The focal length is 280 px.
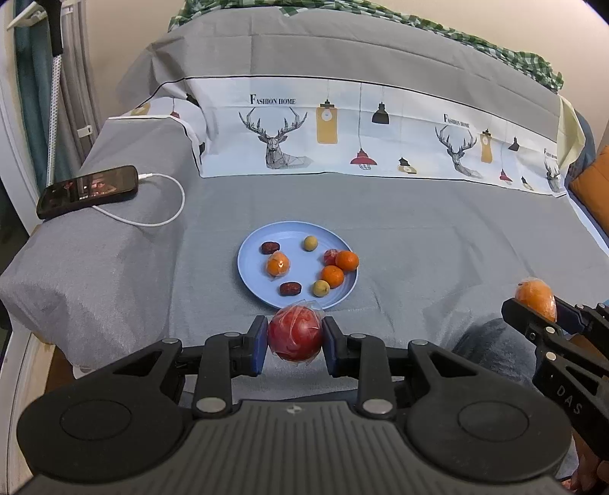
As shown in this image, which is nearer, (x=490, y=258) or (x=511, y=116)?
(x=490, y=258)

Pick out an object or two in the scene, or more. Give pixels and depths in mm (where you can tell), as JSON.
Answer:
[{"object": "black phone", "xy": [88, 190], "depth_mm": 310}, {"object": "white charging cable", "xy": [146, 225]}, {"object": "orange cushion", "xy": [594, 190]}, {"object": "blue plate", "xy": [251, 251], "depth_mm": 484}, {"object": "printed deer cloth", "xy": [343, 133], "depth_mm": 757}, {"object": "red apple", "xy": [295, 335], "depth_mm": 132}]

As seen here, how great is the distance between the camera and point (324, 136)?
75.1 cm

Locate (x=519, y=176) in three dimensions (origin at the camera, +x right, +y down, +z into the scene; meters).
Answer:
(0.906, -0.311, 0.853)

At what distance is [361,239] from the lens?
0.549 m

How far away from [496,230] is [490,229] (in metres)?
0.019

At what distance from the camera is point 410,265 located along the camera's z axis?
509 millimetres

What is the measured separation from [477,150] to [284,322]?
1.020m

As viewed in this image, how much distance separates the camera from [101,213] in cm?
30.8

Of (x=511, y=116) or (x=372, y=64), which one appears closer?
(x=372, y=64)

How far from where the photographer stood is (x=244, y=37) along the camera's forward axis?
0.593m

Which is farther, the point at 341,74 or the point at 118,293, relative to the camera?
the point at 341,74

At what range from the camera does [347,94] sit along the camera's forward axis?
0.709m

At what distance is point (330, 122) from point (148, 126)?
1.611 feet

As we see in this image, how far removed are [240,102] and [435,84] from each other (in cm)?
60.4

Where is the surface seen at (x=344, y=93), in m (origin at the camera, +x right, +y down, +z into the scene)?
(0.137, -0.457, 0.708)

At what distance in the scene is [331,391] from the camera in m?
0.349

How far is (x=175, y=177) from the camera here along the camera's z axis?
464 mm
